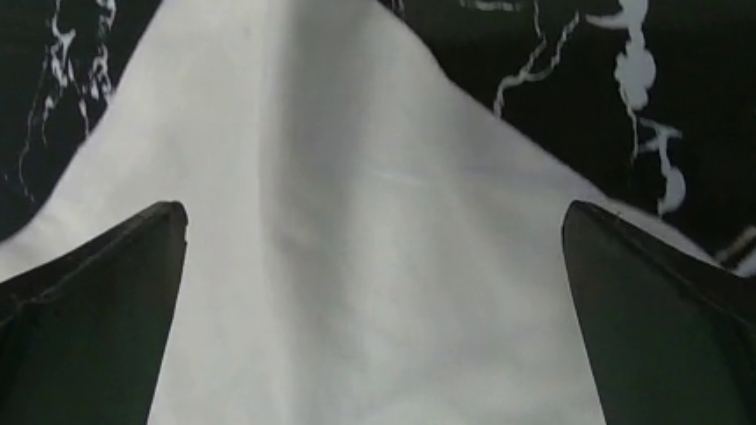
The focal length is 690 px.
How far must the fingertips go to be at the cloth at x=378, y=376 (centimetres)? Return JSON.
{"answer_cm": 5.4}

